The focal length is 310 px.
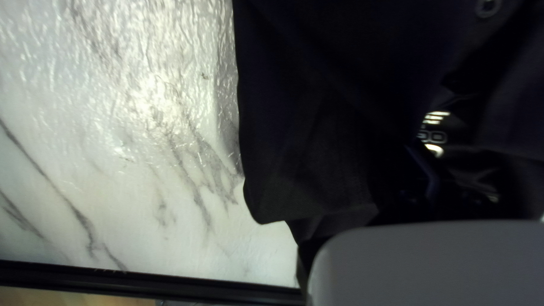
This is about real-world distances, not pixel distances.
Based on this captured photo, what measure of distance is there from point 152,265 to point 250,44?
23.7 centimetres

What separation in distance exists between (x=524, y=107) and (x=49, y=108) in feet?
0.913

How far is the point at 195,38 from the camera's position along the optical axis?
0.169 meters

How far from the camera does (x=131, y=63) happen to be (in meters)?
0.177

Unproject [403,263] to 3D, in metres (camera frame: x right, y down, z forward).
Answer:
(0.029, 0.023, 0.068)

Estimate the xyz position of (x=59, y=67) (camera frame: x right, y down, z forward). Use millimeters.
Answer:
(-125, -55, 179)

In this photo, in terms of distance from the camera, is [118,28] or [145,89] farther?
[145,89]

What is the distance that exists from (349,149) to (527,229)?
0.084 metres

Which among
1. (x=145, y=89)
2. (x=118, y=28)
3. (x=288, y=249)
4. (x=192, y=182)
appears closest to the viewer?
(x=118, y=28)

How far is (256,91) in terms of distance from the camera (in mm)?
154

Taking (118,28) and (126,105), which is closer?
(118,28)

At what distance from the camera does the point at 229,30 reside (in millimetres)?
166

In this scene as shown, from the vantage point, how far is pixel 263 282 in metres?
0.309

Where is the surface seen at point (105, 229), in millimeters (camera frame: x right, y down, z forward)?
(-144, 60, 263)

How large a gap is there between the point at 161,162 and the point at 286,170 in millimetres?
108

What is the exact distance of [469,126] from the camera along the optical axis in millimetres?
177

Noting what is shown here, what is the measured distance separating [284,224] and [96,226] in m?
0.160

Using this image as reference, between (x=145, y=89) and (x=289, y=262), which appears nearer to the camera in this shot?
(x=145, y=89)

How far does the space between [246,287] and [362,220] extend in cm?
19.1

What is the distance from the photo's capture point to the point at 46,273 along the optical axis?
0.956ft

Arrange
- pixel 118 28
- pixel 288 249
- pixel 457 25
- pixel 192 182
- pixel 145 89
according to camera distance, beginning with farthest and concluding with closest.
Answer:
pixel 288 249 > pixel 192 182 > pixel 145 89 > pixel 118 28 > pixel 457 25

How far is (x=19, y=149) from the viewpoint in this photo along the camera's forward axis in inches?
8.41

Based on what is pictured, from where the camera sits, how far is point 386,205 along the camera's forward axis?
119mm
